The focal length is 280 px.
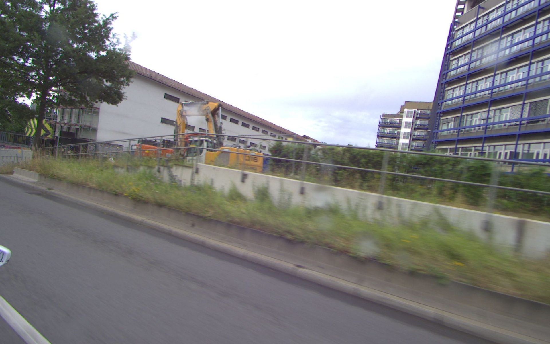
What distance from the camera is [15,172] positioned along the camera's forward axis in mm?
12972

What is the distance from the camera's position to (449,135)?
120 ft

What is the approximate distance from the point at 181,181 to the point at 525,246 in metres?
8.41

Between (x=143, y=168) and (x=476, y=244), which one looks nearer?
(x=476, y=244)

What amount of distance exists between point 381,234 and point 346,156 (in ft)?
23.5

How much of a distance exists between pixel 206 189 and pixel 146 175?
3198mm

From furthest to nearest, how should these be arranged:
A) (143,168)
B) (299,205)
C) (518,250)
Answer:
(143,168)
(299,205)
(518,250)

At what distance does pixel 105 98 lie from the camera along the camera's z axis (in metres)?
15.5

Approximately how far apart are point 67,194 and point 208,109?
39.1ft

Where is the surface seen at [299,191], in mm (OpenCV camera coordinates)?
(618, 314, 7535)

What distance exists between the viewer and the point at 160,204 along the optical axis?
734 centimetres

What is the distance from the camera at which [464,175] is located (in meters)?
9.97

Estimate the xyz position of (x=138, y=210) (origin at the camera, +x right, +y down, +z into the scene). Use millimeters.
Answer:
(-3822, 827, 7831)

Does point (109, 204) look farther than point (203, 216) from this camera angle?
Yes

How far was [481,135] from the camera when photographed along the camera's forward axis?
1231 inches

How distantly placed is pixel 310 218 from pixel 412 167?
239 inches

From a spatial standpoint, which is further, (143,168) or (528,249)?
(143,168)

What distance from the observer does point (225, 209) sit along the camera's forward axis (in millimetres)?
6857

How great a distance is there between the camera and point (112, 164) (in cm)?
1240

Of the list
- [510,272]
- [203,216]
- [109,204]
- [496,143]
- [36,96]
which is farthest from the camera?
[496,143]

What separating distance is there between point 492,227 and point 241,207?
5.27m

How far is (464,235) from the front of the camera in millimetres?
5496

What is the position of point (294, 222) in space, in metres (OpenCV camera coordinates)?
(0.39, 0.90, 6.13)
